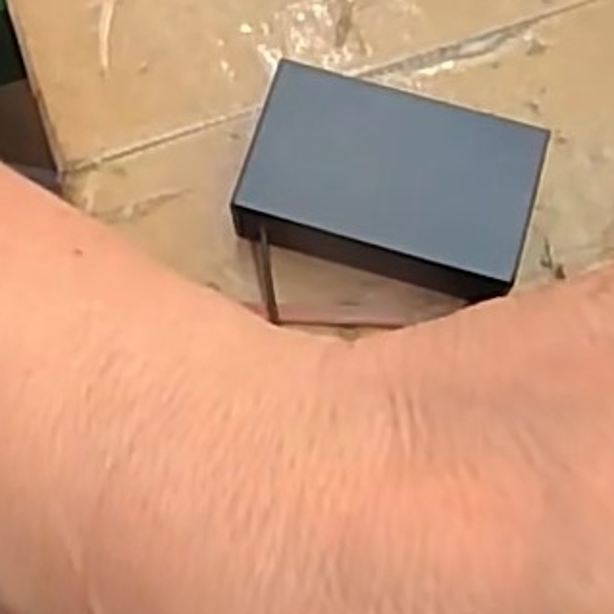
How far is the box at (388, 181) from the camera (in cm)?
19.4
